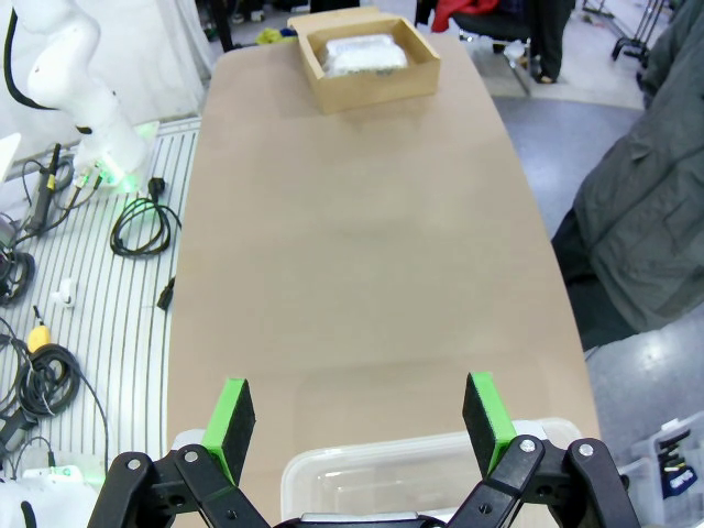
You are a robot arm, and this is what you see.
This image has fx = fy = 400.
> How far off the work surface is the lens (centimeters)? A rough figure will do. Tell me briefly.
The camera is at 52cm.
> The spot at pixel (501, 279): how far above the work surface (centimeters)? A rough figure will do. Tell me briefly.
Its height is 0cm.
